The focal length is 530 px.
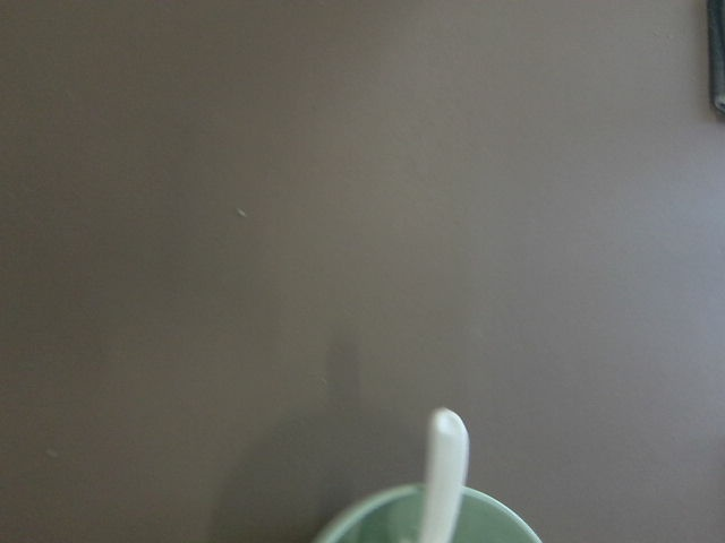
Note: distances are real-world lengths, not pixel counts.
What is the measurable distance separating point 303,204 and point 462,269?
107mm

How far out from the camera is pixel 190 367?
0.275 meters

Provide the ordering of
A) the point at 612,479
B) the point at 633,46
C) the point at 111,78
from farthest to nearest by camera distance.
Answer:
the point at 633,46, the point at 612,479, the point at 111,78

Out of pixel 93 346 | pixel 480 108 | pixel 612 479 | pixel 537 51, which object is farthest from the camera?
pixel 537 51

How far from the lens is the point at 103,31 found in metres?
0.299

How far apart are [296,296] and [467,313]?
0.347 ft

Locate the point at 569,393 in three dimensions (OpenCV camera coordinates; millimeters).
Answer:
(130, 75, 332)

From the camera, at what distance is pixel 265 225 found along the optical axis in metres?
0.302

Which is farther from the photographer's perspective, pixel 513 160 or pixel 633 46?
pixel 633 46

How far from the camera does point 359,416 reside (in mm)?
293

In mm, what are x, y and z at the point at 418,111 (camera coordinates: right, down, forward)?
(36, -107, 346)

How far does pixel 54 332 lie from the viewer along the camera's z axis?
0.261m

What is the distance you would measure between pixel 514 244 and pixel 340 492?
18.6cm

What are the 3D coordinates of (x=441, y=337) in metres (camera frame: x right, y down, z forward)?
(0.047, 0.038, 0.316)

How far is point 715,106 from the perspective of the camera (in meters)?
0.425

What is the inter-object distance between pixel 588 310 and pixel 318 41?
24.8 centimetres

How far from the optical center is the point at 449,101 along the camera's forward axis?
35.4cm

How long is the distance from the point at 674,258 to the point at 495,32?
208 millimetres

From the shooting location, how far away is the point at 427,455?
11.72 inches

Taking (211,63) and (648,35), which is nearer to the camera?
(211,63)

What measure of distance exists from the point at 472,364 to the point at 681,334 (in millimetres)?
163

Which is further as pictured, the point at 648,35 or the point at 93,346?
the point at 648,35

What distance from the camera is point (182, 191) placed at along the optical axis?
0.293 m
